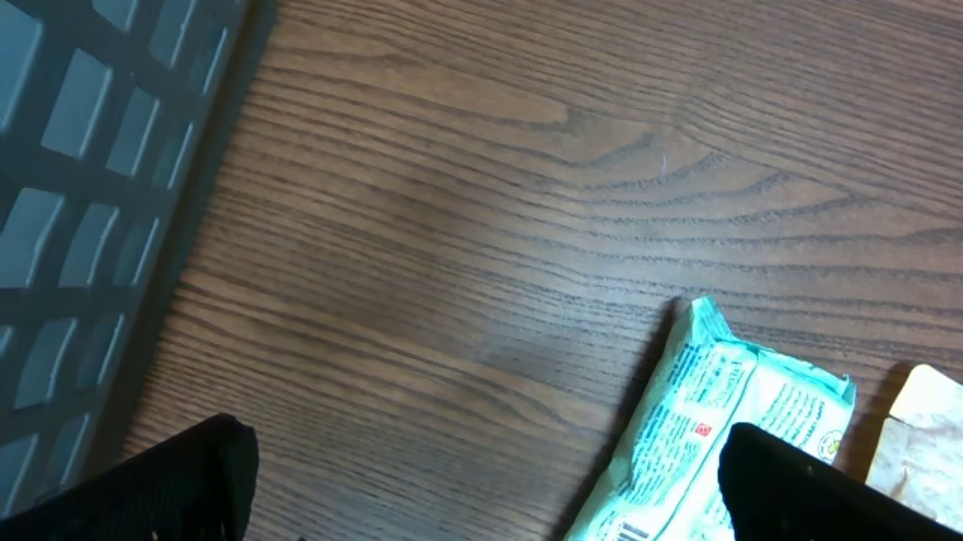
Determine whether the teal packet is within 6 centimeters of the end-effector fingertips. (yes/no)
no
